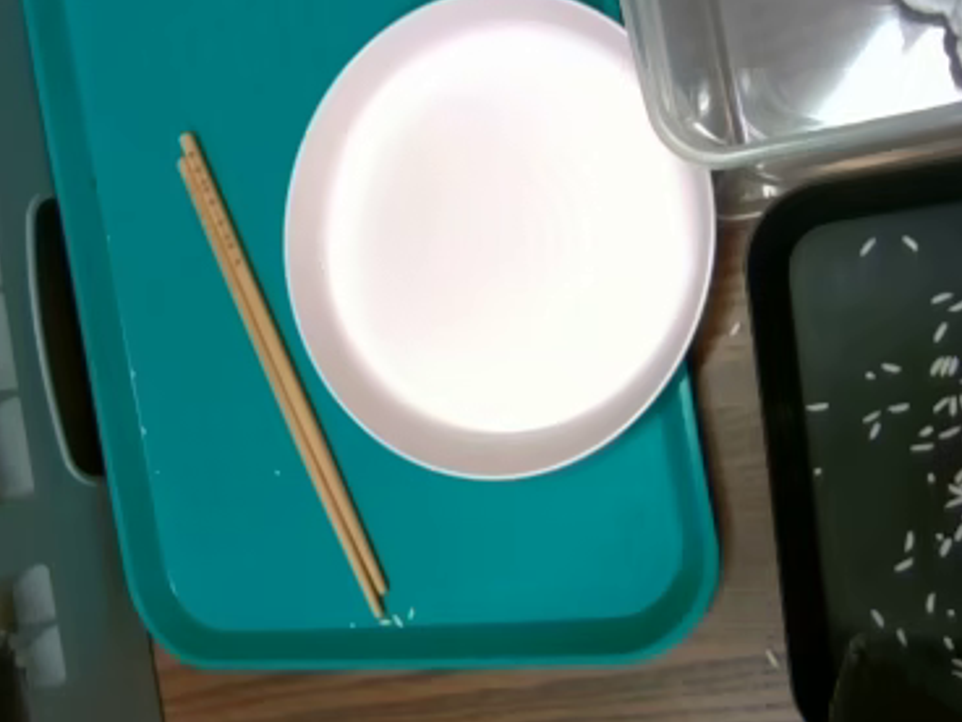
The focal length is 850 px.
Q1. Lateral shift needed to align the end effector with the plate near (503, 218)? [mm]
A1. Around 30 millimeters to the right.

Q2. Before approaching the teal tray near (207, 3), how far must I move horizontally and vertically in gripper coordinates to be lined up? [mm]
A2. It's 108 millimeters to the left and 62 millimeters up.

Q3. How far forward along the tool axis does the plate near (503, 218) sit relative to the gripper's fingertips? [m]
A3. 0.270 meters in the pointing direction.

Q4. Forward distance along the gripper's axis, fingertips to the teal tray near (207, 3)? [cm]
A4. 37.3 centimeters ahead.

